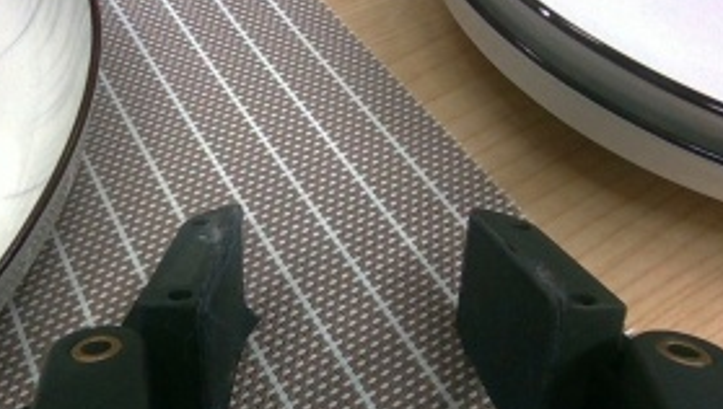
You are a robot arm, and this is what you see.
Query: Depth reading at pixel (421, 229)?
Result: 0.121 meters
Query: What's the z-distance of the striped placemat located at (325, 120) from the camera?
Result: 0.136 meters
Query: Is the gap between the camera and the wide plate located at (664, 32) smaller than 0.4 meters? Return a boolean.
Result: True
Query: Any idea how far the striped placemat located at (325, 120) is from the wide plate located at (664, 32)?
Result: 0.082 meters
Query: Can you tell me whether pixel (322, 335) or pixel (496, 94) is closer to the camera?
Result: Pixel (322, 335)
